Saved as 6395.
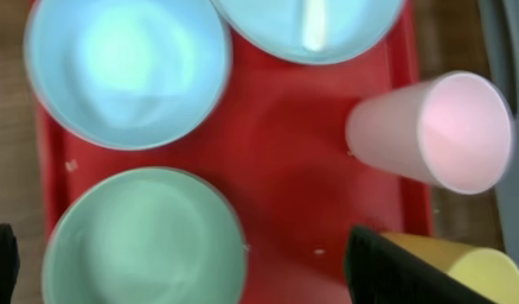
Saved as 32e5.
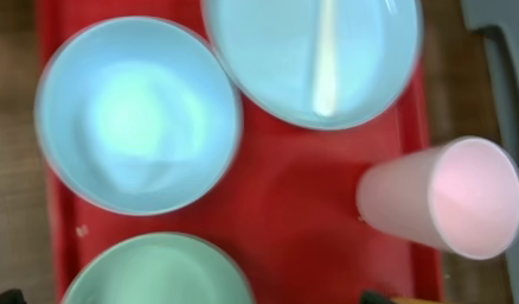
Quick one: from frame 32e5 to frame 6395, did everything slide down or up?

up

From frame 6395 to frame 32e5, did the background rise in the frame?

no

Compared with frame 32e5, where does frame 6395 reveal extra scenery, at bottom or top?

bottom

